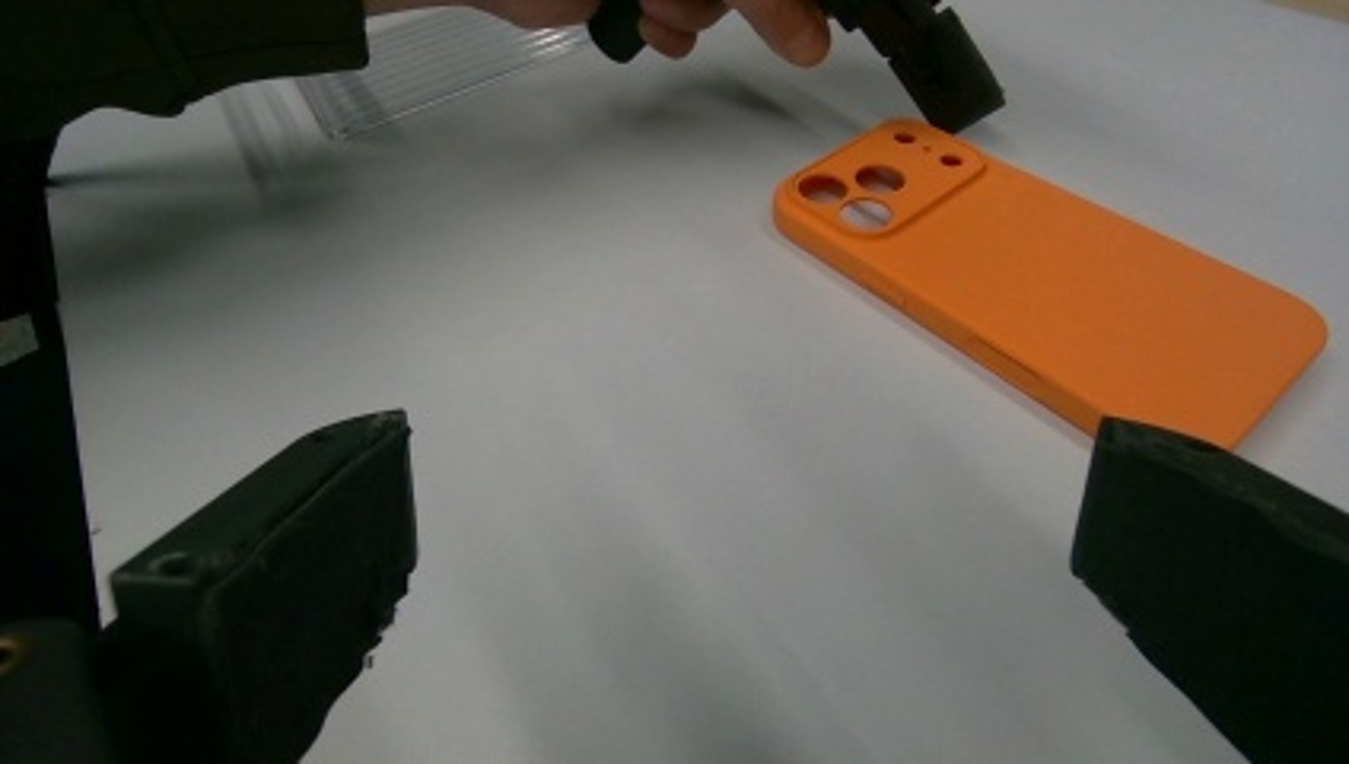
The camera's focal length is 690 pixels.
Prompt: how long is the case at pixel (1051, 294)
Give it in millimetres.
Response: 154 mm

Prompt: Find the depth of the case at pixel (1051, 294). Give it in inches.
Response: 8.1 in

